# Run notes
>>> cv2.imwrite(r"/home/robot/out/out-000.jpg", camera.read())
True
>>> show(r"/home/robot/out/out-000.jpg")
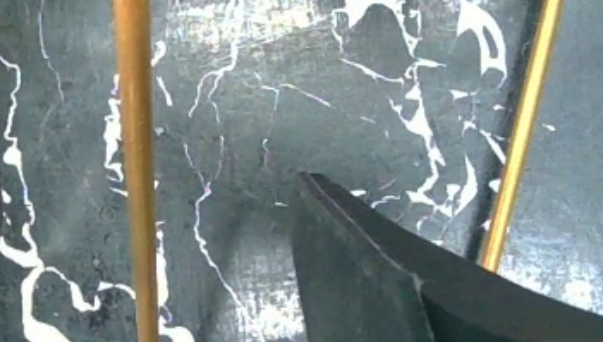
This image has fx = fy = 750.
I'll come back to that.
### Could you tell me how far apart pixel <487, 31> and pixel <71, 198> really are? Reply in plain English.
Roughly 15.4 cm in a straight line.

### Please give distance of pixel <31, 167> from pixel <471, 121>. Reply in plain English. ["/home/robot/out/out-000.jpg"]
Best guess: 15.4 cm.

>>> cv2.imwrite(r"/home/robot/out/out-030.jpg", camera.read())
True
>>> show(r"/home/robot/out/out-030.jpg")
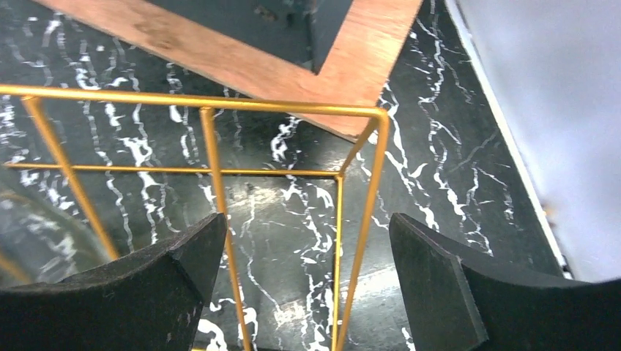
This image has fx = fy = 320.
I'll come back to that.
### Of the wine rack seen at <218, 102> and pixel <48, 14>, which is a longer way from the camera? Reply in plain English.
Pixel <48, 14> is further away.

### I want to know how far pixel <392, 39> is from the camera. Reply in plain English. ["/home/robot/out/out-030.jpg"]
Roughly 35.8 cm from the viewpoint.

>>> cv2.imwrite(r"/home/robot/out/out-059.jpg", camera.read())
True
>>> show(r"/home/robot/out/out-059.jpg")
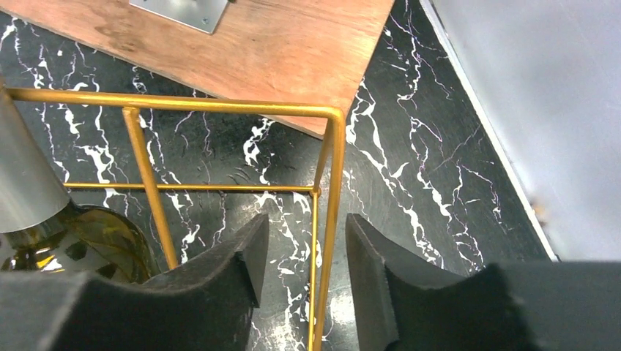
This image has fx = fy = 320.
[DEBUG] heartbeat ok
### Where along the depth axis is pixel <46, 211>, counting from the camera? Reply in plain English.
Maybe 12.8 cm.

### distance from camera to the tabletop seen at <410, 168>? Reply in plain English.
The tabletop seen at <410, 168> sits about 33.4 cm away.

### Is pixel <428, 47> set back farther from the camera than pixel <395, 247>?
yes

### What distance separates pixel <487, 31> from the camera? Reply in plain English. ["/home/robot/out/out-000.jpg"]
About 25.2 cm from the camera.

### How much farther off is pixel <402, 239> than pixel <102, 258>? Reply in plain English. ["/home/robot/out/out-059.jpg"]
The gap is 17.5 cm.

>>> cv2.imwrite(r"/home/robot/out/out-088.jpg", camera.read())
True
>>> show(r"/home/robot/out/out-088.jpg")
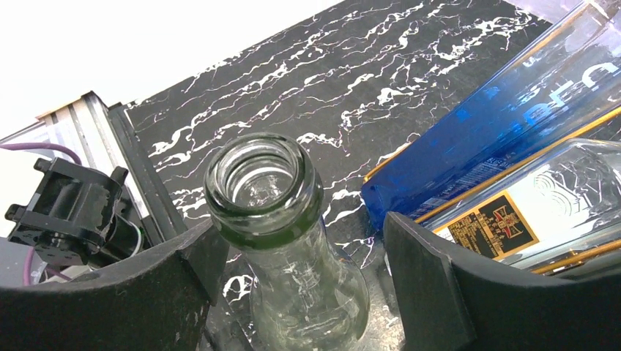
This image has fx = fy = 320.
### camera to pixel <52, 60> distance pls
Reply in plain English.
Its depth is about 48.2 cm.

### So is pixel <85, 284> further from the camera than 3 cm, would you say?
yes

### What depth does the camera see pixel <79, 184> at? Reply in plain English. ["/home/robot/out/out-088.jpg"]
Depth: 28.8 cm.

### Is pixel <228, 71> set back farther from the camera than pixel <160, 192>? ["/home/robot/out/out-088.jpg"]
yes

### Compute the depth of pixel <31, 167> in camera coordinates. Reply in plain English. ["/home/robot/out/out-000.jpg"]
26.6 cm or so.

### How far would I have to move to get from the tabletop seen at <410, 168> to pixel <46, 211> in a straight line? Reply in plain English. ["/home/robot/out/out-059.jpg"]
Close to 29.6 cm.

